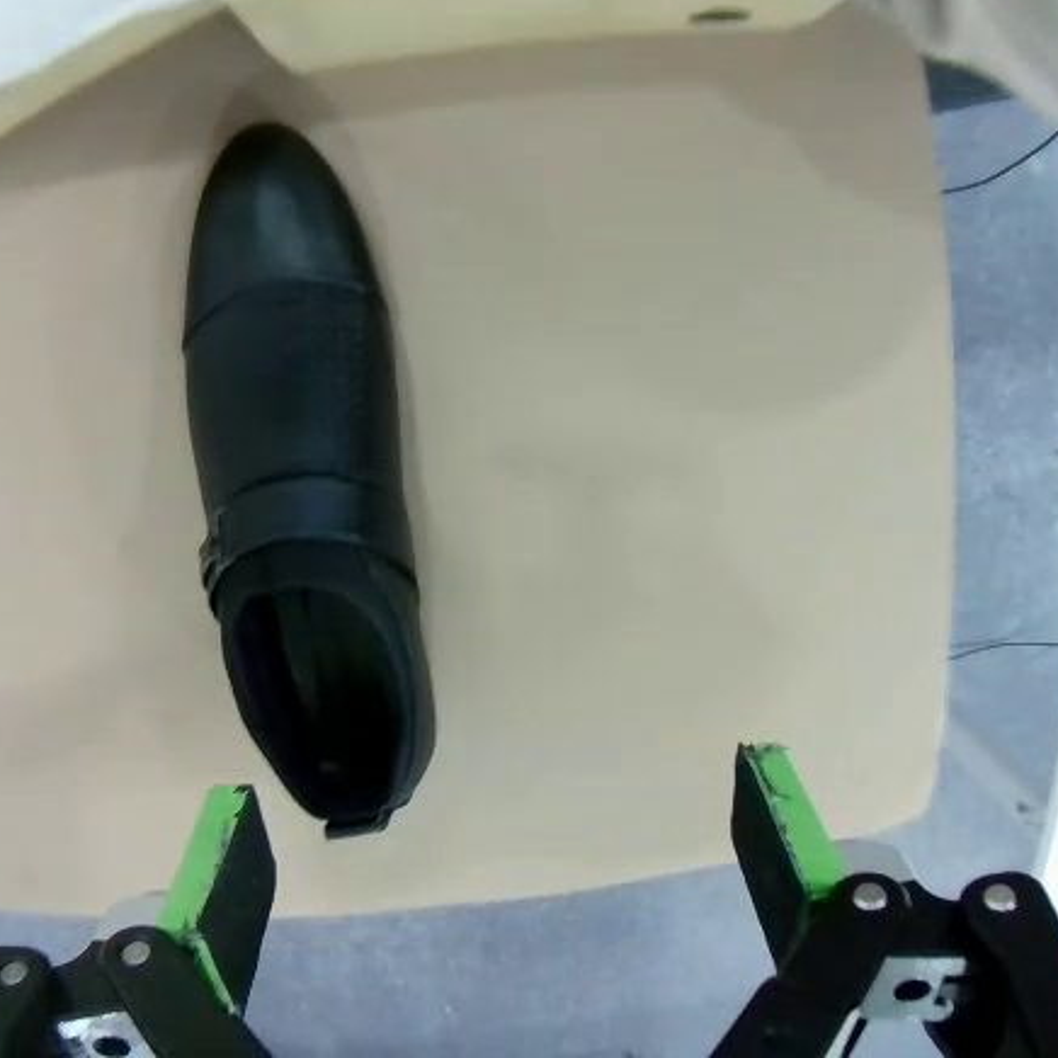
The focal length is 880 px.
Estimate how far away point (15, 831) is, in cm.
41.9
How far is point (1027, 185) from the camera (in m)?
1.21
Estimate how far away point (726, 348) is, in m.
0.37
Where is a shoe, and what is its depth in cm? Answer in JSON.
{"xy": [306, 464], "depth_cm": 29.2}
